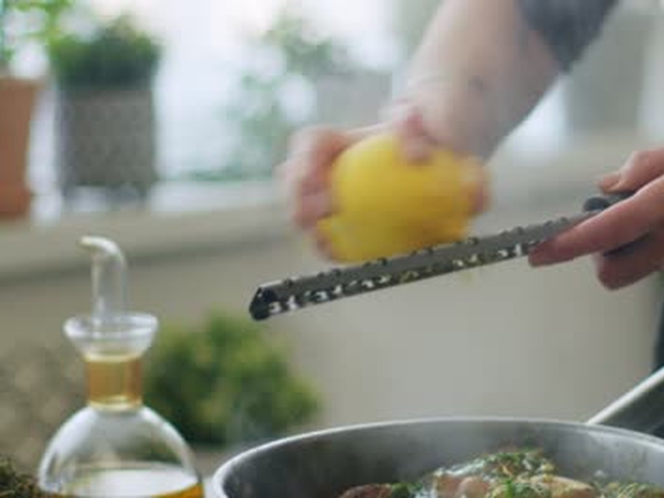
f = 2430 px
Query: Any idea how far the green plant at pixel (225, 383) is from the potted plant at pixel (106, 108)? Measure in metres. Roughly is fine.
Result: 0.3 meters.
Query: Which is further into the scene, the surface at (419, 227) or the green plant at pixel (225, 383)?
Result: The green plant at pixel (225, 383).
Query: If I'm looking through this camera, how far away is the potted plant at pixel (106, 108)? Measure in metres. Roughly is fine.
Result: 2.7 meters.
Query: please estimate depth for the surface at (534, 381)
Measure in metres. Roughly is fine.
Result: 3.5 meters.
